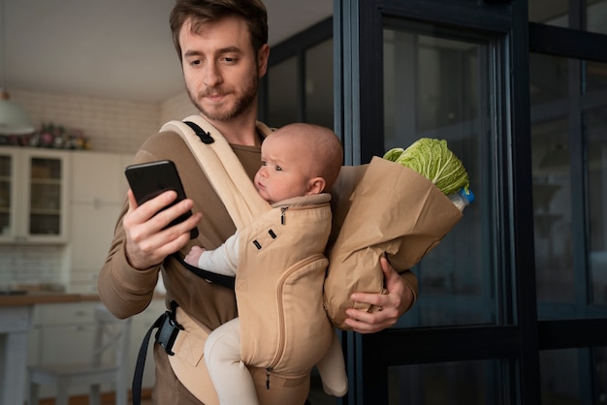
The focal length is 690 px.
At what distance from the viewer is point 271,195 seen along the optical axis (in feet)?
3.75

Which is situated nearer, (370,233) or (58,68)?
(370,233)

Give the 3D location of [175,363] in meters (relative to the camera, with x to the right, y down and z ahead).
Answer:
(-0.23, 0.29, 1.23)

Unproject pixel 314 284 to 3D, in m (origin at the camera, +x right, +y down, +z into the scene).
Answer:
(0.02, 0.13, 1.13)

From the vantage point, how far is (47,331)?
627 cm

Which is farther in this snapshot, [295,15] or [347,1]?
[295,15]

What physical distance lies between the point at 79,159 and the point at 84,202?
0.46 metres

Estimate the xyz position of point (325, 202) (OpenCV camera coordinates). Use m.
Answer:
(0.04, 0.00, 1.15)

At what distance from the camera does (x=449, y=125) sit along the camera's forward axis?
6.39 ft

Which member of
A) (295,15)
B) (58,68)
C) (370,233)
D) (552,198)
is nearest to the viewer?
(370,233)

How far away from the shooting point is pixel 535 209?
2225 millimetres

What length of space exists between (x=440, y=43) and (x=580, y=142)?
80 cm

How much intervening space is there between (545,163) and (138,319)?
16.3 ft

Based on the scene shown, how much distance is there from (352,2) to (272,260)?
884 millimetres

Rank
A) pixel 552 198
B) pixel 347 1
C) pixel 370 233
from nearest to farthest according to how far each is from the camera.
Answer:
1. pixel 370 233
2. pixel 347 1
3. pixel 552 198

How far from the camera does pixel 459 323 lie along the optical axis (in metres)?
1.91

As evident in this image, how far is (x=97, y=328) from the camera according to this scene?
4867 mm

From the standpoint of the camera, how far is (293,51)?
5.72 meters

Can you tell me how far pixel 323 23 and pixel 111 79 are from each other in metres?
2.80

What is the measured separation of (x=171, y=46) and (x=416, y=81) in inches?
173

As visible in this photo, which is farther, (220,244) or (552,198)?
(552,198)

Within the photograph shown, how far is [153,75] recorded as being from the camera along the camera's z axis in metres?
6.91

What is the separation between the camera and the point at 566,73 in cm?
232
